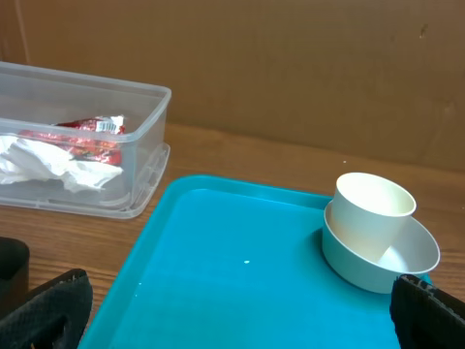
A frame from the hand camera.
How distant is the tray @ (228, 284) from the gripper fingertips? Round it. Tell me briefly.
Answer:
Something like 22 cm.
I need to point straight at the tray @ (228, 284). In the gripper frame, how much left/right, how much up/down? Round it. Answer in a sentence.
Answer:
Go 1 cm to the left and 15 cm down.
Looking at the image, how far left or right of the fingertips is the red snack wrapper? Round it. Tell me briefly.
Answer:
From here, 16 cm to the left.
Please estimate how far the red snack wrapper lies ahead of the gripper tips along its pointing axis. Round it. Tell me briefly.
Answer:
Roughly 23 cm.
